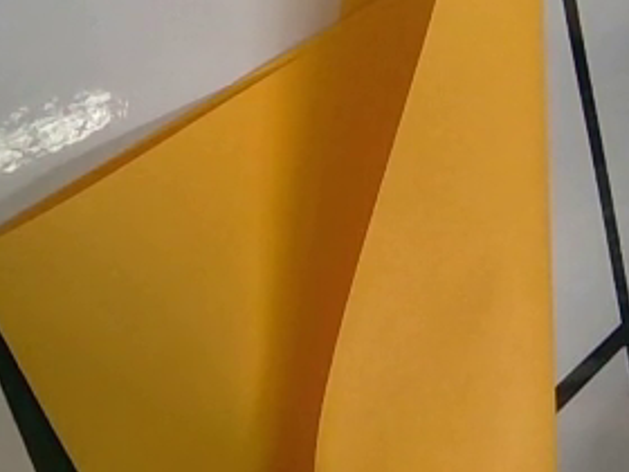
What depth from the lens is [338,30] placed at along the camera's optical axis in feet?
0.323

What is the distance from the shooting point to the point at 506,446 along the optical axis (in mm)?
107

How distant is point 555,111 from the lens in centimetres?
13.4

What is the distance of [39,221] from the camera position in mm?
76

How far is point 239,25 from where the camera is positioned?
3.62 inches

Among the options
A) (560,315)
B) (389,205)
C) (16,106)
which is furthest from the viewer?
(560,315)

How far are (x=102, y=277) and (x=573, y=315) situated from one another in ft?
0.279

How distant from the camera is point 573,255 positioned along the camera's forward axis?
0.455 feet

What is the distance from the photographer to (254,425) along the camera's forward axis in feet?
0.292

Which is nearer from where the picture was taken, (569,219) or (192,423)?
(192,423)

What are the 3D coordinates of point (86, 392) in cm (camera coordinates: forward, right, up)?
(7.8, -2.0, -1.4)

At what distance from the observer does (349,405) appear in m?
0.096

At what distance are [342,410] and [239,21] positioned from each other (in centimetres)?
4.2

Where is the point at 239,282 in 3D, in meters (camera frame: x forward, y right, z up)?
(0.088, -0.007, -0.005)

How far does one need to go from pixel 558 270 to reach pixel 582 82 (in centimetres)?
3.0

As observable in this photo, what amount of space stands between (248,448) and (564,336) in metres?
0.067

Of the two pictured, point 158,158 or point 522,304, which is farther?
point 522,304

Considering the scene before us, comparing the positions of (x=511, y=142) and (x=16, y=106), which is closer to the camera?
(x=16, y=106)

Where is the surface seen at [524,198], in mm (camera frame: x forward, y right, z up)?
(110, 26, 5)

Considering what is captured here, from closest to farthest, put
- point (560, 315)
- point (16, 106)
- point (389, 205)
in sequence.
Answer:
point (16, 106)
point (389, 205)
point (560, 315)

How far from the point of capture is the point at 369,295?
0.319 feet

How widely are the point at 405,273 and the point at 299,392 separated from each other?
18 millimetres
